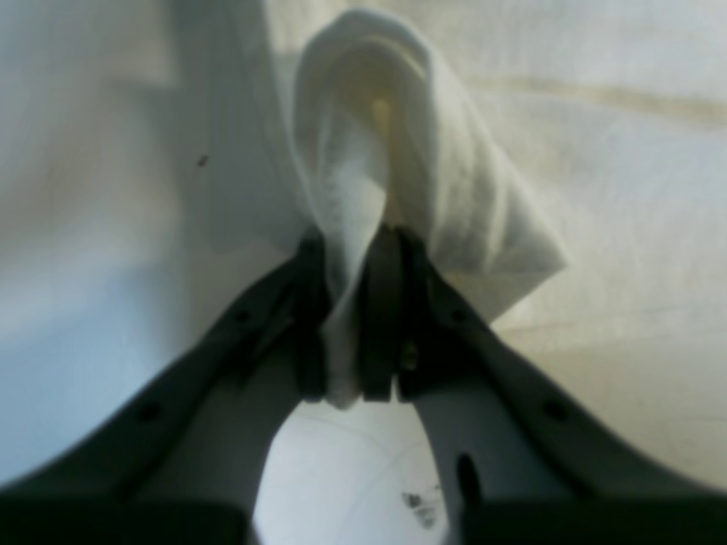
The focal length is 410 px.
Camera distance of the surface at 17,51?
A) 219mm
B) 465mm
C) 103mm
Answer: C) 103mm
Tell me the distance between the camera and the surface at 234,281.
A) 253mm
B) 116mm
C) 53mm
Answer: B) 116mm
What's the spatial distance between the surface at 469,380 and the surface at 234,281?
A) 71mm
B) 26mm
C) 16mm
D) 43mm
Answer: A) 71mm
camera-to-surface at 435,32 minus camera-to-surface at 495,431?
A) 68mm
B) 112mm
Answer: A) 68mm
